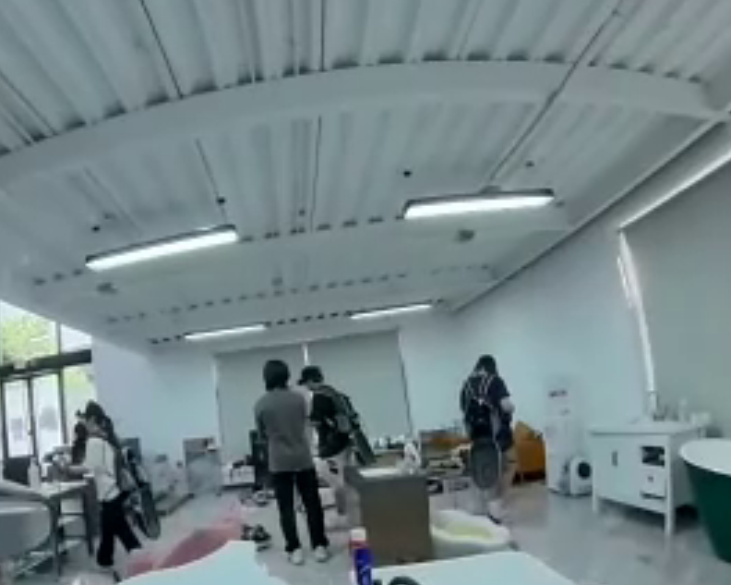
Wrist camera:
- Does pixel <477, 433> fall at a range of less than 6 metres from the camera?
- yep
- how far away is pixel <430, 228> from the camera in this shot
Measure in metres.
- 4.33 metres
- Estimate how far pixel <477, 433> lies from pixel <458, 173> in the physical scene. Measure in metres.
- 2.33 metres
- Which one is closer up, pixel <150, 15> or pixel <458, 173>?
- pixel <150, 15>
- How far is pixel <544, 553> located from pixel <214, 15>, in metres?
- 3.91 metres
